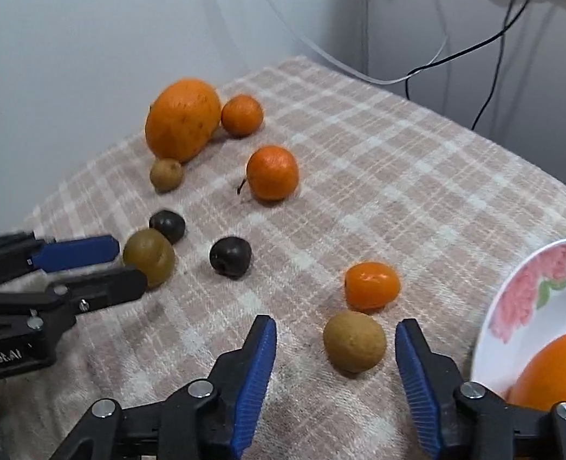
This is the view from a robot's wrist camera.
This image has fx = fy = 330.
Depth ordering question: the surface at column 128, row 278 in front of the small tan fruit @ column 355, row 341 relative to the camera? (yes/no)
No
Compute the depth of the surface at column 52, row 146 in camera coordinates. No need to be exact. Reply in plain English.
Looks like 29 cm.
Give the range difference of the surface at column 516, row 319 relative to the surface at column 462, row 381. No need to be exact. Reply in plain English.
Around 5 cm deeper.
Find the depth of the surface at column 334, row 334. No need to be exact. Reply in plain English.
Maybe 14 cm.
Quick one: depth of the surface at column 333, row 168? No need to be exact. Reply in plain English.
Its depth is about 24 cm.
What depth does the camera see the surface at column 58, row 206 at? No need to be exact. Reply in plain English.
Maybe 27 cm.
need distance the small tan fruit @ column 355, row 341 to the surface at column 462, row 381
No need to be exact. Reply in plain English.
Roughly 6 cm in a straight line.
How far from the surface at column 128, row 278 is the surface at column 333, row 168? No need to be exact. Reply in plain English.
About 16 cm, straight-line.
